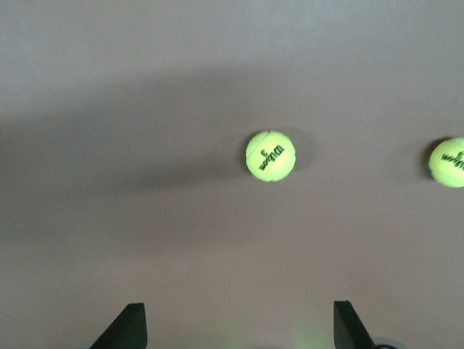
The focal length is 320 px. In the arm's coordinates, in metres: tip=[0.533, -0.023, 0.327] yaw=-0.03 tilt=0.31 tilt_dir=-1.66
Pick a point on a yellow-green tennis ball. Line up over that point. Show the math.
Yellow-green tennis ball: pixel (458, 162)
Going straight down, the gripper lands at: (254, 148)
Gap right in the image ~ 0.271 m
Gap up in the image ~ -0.021 m
Image right, in the arm's axes = (cos(yaw), sin(yaw)) = (cos(-0.03), sin(-0.03)) = (1.000, -0.030)
Image up, in the arm's axes = (-sin(yaw), cos(yaw)) = (0.030, 1.000)
Move = gap right * image right + gap up * image up = 0.271 * (1.000, -0.030) + (-0.021) * (0.030, 1.000) = (0.270, -0.029) m
New position = tip + move = (0.533, -0.023) + (0.270, -0.029) = (0.803, -0.052) m
Length of the move = sqrt(0.270**2 + (-0.029)**2) = 0.272 m
Already lined up (within 0.02 m)? 0.272 >= 0.02, so no
